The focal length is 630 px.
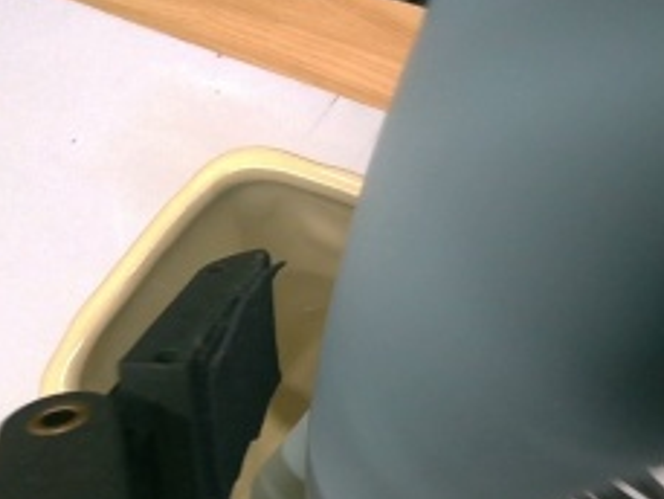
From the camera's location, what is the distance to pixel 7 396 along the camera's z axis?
261mm

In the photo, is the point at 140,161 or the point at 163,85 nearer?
the point at 140,161

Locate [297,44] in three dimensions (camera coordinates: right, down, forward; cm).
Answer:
(-1.9, -12.0, 38.1)

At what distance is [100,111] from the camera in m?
0.349

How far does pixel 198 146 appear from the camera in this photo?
0.320 meters

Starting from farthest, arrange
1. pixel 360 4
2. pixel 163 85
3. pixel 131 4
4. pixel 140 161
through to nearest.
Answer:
pixel 131 4, pixel 360 4, pixel 163 85, pixel 140 161

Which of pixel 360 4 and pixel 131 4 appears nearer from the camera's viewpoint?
pixel 360 4

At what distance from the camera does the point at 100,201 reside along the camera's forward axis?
31.2 centimetres

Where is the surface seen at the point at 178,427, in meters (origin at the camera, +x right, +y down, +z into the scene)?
(-0.018, 0.021, 0.074)

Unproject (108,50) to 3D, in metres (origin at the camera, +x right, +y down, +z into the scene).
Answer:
(-0.124, -0.111, 0.376)

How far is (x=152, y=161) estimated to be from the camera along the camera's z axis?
32.1 cm

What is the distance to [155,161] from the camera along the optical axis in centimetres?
32.0

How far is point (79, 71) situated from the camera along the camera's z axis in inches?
14.58

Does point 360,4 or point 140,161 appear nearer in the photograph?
point 140,161

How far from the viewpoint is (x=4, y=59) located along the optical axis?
38.9 cm

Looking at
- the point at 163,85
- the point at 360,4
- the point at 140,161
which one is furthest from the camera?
the point at 360,4

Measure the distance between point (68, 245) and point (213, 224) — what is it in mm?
166

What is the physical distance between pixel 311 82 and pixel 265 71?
2.9 centimetres

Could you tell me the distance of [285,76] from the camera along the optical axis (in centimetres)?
33.8

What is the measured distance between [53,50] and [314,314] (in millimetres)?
284

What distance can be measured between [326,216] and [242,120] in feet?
0.586

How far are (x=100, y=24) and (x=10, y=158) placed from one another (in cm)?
10.3

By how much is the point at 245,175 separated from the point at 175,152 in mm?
175
